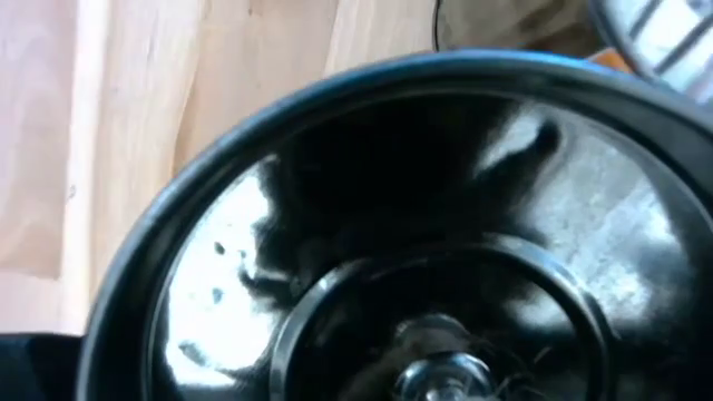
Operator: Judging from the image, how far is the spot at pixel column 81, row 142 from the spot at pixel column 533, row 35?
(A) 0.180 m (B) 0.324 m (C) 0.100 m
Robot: (A) 0.180 m
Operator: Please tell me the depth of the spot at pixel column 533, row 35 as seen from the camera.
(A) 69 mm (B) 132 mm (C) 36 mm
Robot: (B) 132 mm
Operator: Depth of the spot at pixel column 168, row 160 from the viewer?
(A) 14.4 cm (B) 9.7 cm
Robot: (A) 14.4 cm
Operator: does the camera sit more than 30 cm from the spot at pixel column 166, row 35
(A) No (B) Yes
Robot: (A) No
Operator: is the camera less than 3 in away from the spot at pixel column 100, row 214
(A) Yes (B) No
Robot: (B) No
